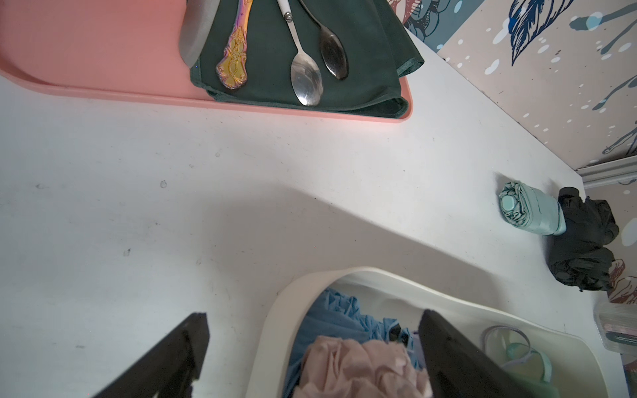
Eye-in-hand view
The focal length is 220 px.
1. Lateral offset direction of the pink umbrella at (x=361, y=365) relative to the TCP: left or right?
right
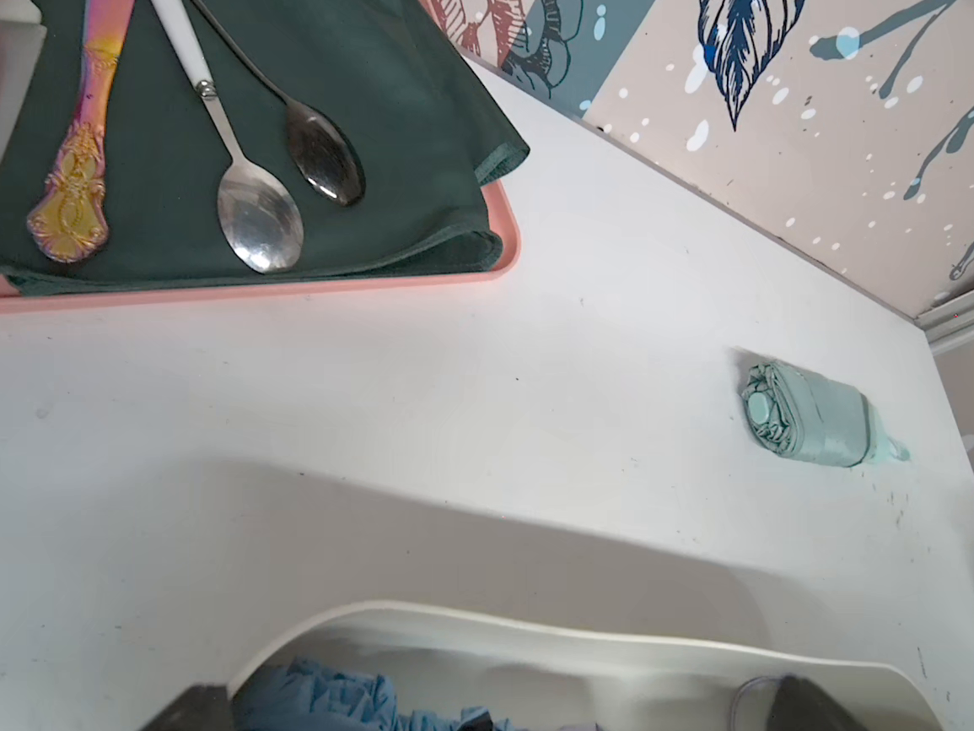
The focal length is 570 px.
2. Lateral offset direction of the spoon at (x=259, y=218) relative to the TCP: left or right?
left
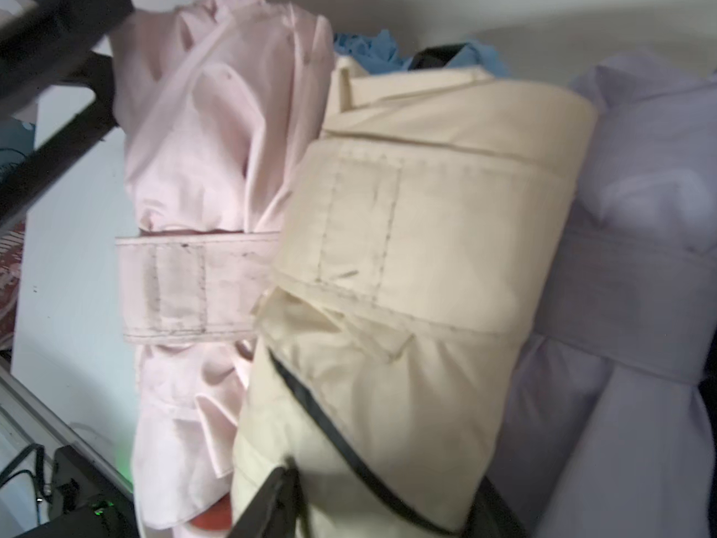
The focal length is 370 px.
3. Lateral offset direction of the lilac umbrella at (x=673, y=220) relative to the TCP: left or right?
right
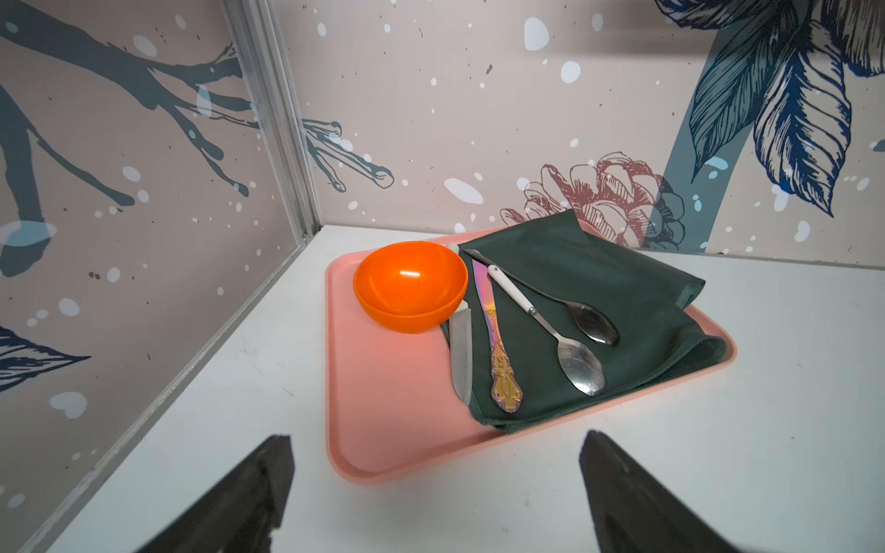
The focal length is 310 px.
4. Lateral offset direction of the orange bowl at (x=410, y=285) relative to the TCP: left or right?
left
